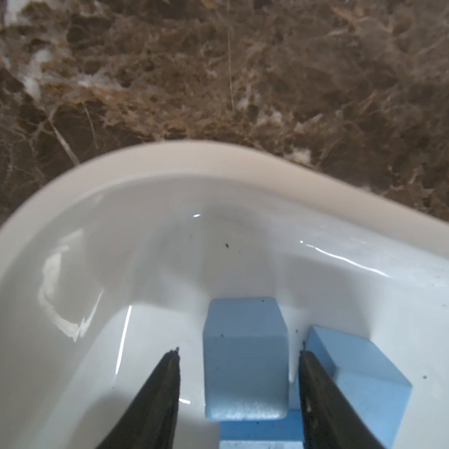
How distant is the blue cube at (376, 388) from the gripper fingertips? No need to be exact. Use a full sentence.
The Euclidean distance from the gripper fingertips to the blue cube at (376, 388) is 2in.
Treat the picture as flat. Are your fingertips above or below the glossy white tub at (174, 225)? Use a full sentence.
The fingertips appear below the glossy white tub at (174, 225) in the picture.
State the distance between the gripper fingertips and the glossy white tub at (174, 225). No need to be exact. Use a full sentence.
The glossy white tub at (174, 225) lies roughly 2in from the fingertips.
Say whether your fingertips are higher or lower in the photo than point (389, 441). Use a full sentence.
The fingertips are higher in the photo.
